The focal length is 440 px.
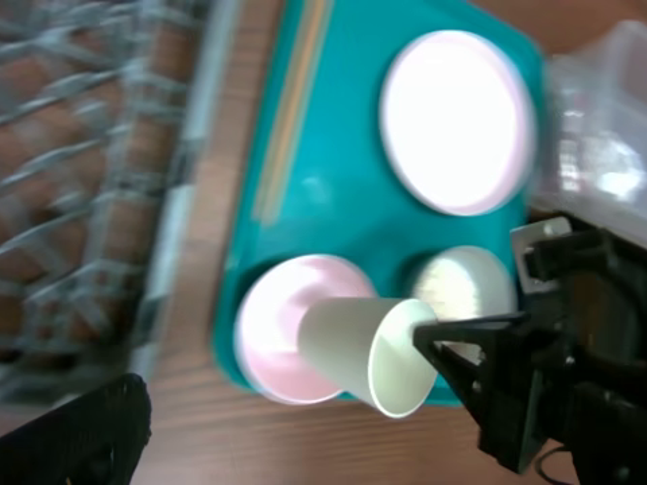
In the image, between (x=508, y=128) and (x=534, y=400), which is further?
(x=508, y=128)

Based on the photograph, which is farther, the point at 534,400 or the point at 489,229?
the point at 489,229

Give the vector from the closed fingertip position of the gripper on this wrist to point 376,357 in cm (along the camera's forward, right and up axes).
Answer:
(18.1, 2.7, -3.9)

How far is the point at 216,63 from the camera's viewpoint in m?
0.270

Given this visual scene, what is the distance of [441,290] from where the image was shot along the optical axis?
0.441m

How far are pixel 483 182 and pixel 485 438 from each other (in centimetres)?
29.7

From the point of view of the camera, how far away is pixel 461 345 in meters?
0.296

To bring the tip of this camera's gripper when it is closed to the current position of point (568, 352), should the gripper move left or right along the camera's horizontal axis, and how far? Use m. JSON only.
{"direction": "right", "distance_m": 0.125}

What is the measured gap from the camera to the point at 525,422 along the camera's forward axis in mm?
217

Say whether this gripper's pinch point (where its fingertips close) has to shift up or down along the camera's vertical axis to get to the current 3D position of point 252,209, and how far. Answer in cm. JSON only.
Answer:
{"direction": "up", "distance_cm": 6.2}

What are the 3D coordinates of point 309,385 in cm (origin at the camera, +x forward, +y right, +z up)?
(36.6, -1.1, -11.9)

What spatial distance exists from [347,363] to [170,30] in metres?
0.286

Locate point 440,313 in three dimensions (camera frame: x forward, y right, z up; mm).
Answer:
(440, 120, -72)

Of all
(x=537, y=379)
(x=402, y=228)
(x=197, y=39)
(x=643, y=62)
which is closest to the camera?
(x=537, y=379)

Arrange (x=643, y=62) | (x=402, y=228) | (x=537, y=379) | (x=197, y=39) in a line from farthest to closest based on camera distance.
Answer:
(x=643, y=62) > (x=402, y=228) > (x=197, y=39) > (x=537, y=379)

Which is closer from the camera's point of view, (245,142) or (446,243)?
(245,142)

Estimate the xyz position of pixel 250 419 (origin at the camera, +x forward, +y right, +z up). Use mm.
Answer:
(387, -63, -154)

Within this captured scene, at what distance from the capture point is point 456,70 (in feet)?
1.468

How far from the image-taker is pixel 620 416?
0.073m

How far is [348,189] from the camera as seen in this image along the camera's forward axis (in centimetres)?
41.3

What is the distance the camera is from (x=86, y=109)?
328 millimetres

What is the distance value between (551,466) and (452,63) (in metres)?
0.494

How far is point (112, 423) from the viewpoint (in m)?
0.085

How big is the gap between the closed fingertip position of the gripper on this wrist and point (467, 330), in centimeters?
19.2

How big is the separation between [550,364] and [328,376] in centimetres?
15.4

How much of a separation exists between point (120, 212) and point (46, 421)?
0.290 m

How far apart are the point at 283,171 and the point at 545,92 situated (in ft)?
1.074
